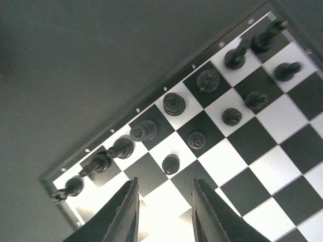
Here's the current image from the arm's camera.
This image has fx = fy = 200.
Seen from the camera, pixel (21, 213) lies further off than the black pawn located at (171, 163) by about 0.040 m.
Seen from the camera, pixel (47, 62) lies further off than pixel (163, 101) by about 0.042 m.
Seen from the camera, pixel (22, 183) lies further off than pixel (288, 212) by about 0.048 m.
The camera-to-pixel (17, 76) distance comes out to 0.216 m.
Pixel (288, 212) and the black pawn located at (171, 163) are 0.108 m apart.
